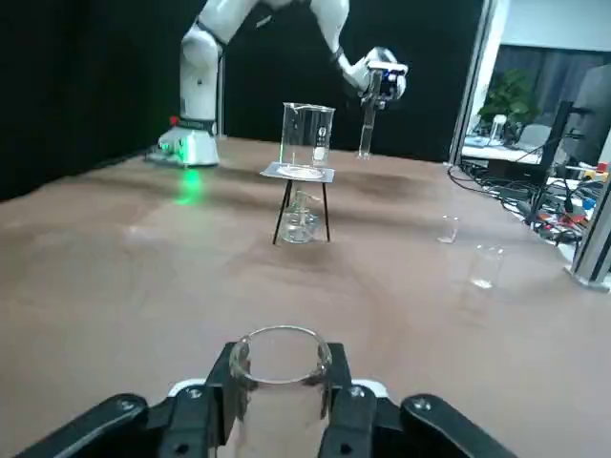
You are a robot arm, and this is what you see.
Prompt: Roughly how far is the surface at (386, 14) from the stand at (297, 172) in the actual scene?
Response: 50.3 inches

